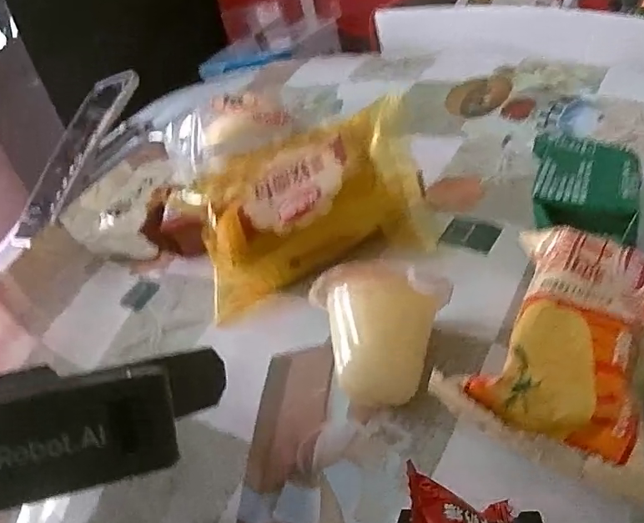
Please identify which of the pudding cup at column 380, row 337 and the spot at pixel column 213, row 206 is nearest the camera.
The pudding cup at column 380, row 337 is closest.
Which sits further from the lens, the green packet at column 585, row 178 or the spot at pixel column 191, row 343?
The spot at pixel column 191, row 343, I'd say.
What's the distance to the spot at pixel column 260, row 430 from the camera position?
That's 178 mm.
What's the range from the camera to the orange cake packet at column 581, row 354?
Depth: 115 mm.
